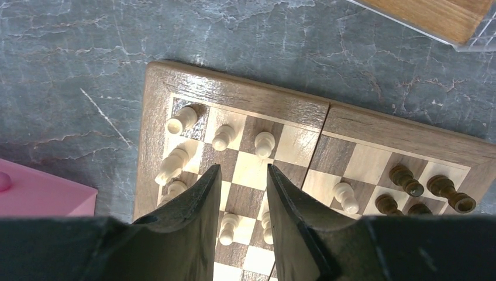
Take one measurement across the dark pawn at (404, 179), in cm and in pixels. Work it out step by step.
Physical size ≈ 2.8 cm
Edges: (393, 168), (420, 195)
Apparent size = √((420 - 393)² + (195 - 168)²) = 38 px
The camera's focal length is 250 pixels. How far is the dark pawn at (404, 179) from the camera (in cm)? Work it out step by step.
Depth = focal length × physical size / apparent size = 250 × 2.8 / 38 = 18.4 cm
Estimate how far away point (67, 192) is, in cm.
24.7
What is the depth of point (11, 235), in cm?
3.3
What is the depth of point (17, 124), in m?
0.246
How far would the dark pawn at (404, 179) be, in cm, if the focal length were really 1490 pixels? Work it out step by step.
Depth = focal length × physical size / apparent size = 1490 × 2.8 / 38 = 109.8 cm
